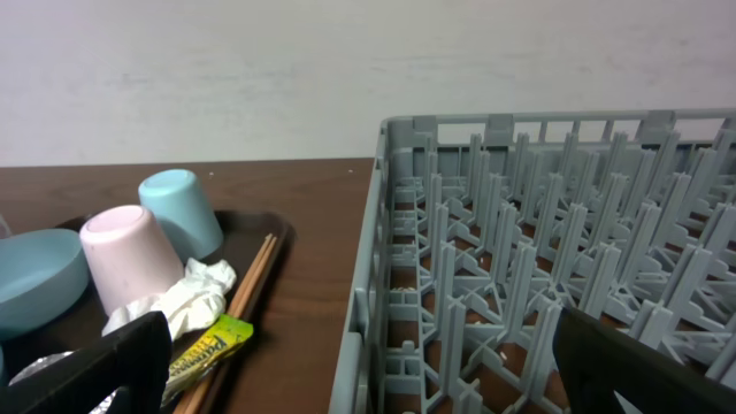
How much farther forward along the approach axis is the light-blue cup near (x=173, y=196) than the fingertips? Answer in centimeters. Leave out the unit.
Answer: 26.3
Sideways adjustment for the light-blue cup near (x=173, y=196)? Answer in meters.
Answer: left: 0.190
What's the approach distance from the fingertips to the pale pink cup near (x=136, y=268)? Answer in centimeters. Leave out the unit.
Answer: 19.1
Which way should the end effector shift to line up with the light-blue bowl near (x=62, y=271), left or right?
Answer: left
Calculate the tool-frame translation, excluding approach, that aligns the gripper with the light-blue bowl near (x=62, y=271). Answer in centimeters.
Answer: left: 26.5 / down: 11.5
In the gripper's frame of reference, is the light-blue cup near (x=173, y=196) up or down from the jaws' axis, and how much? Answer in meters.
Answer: down: 0.072
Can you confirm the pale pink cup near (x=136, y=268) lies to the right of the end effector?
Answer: No
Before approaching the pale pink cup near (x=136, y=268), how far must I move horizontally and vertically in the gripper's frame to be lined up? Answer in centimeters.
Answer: left: 19.6 / down: 10.8
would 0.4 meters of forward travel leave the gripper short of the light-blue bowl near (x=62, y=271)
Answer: No
